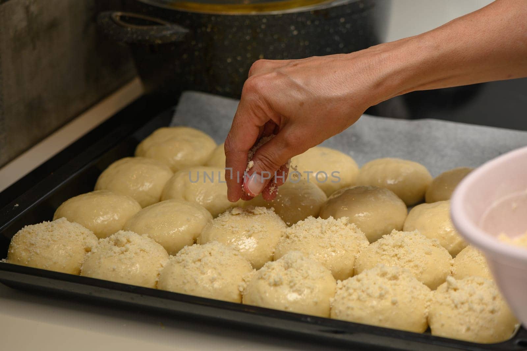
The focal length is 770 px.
What's the camera depth reading for the dough ball @ column 383, row 299? No need to be exact. Spell it out.
Answer:
fifty-nine centimetres
How far does the pot handle @ column 139, row 28 sit from the dough ball @ column 383, row 299? No need to be exact. Spell it out.
Answer:
forty-one centimetres
how long is the thing, the dough ball @ column 383, row 299
No need to be exact. Spell it out.
Answer:
seven centimetres
How long is the pot handle, measured along its longest visible side? No need to be exact. Spell it out.
Answer:
ten centimetres
